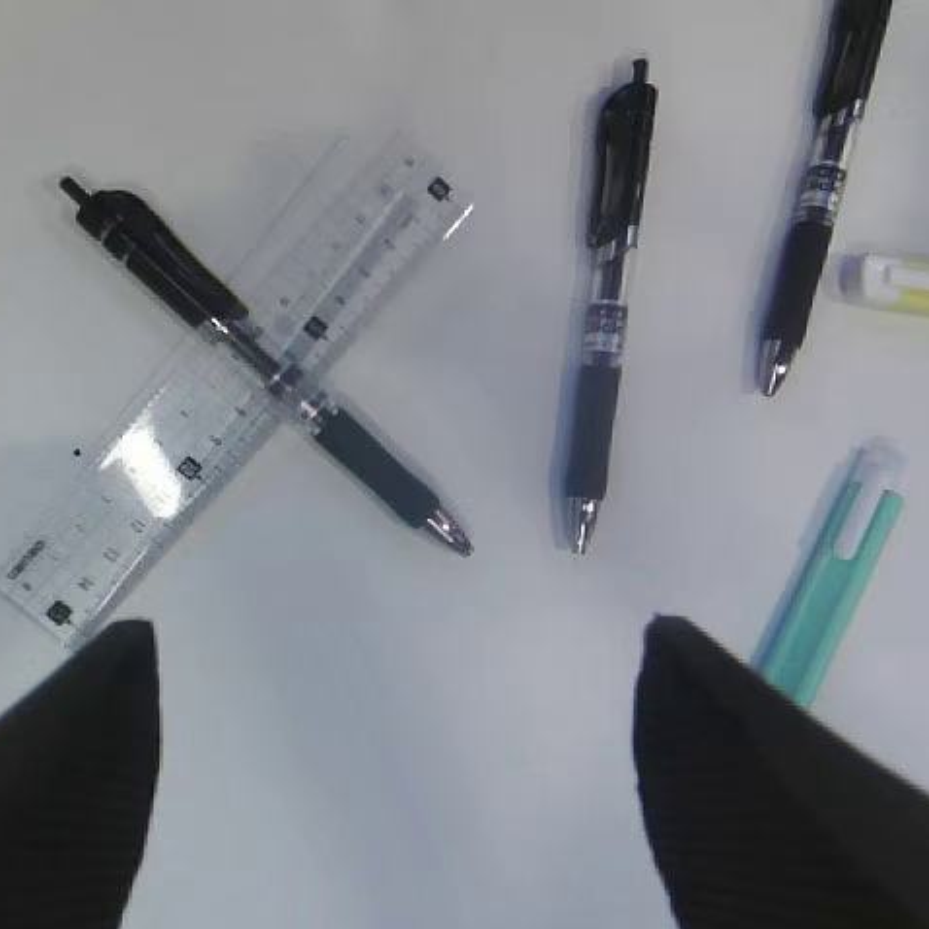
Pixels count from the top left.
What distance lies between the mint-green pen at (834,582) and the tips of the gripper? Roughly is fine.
about 21 centimetres
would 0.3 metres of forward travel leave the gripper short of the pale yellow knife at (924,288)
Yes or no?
no
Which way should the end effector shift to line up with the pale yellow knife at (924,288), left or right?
right
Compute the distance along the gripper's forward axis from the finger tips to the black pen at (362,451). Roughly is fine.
about 14 centimetres
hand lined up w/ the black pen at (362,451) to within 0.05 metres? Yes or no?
yes
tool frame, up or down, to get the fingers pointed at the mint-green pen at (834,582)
down
